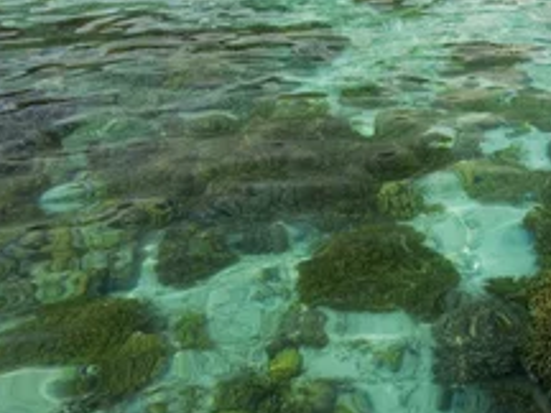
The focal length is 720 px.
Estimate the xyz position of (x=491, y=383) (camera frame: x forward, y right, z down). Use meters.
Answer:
(3.91, 1.17, 0.97)

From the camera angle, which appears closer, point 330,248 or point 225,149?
point 330,248

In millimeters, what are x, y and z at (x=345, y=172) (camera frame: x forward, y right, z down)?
(6217, 605, -295)

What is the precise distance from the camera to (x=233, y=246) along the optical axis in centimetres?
546

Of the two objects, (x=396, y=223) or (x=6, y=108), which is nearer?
(x=396, y=223)

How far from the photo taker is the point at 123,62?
9.30 metres

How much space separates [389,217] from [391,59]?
3.82 metres

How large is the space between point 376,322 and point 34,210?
9.74 feet

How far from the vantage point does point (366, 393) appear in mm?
4061

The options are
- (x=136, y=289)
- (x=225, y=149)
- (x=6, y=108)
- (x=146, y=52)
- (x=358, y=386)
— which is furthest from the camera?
(x=146, y=52)

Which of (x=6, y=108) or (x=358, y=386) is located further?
(x=6, y=108)

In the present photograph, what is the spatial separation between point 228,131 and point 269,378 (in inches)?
132

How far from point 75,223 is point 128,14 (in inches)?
253

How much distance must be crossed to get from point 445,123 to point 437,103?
1.84 feet

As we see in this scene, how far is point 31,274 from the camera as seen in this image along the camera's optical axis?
5.44 metres

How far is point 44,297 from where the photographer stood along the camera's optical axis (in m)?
5.20

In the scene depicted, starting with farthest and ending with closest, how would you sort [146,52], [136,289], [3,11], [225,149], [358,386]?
[3,11] > [146,52] > [225,149] > [136,289] > [358,386]

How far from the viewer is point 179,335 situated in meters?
4.70

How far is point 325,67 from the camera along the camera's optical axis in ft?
28.7

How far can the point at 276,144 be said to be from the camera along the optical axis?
6782mm

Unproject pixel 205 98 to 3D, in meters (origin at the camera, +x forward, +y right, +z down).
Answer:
(7.96, -0.69, -1.16)

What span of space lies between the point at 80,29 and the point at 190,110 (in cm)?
398

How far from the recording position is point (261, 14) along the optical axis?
11.2 m
